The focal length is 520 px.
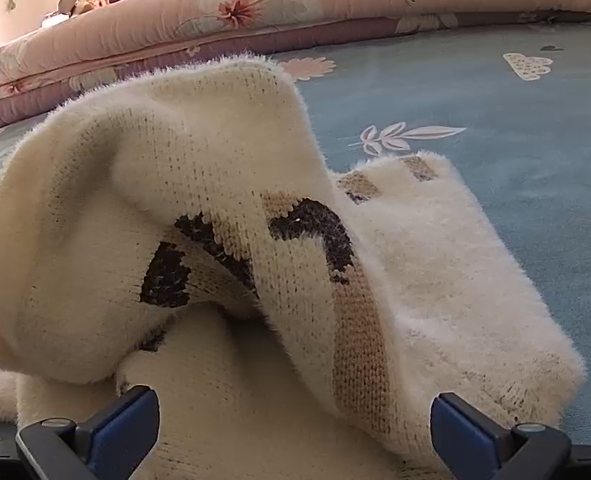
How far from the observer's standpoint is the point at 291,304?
0.574ft

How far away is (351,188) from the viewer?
0.302 meters

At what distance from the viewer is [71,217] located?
22.5 centimetres

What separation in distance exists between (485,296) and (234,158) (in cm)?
12.3

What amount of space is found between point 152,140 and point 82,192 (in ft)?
0.175

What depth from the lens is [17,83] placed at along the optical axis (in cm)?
114.9

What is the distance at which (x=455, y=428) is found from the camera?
107 mm

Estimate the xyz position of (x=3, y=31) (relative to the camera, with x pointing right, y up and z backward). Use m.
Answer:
(-1.444, 1.062, -2.226)

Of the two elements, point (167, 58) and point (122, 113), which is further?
point (167, 58)

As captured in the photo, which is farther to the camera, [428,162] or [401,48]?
[401,48]

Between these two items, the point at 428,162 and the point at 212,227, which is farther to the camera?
the point at 428,162

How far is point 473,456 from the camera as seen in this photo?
0.097 meters

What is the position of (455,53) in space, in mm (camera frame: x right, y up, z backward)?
(247, 293, -770)

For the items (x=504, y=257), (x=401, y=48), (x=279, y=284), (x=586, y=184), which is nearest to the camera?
(x=279, y=284)

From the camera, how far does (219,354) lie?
210mm

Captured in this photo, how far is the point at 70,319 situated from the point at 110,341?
0.080 feet

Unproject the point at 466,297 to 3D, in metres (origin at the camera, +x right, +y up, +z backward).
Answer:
(0.075, -0.025, -0.225)

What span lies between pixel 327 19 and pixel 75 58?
1.891 feet

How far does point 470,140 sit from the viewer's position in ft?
1.653

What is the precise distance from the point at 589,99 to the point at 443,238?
16.64 inches

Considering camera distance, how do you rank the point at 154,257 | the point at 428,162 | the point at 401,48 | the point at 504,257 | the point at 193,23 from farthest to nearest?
1. the point at 193,23
2. the point at 401,48
3. the point at 428,162
4. the point at 504,257
5. the point at 154,257

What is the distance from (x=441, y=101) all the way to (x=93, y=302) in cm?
51.3

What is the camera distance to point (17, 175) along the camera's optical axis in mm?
228
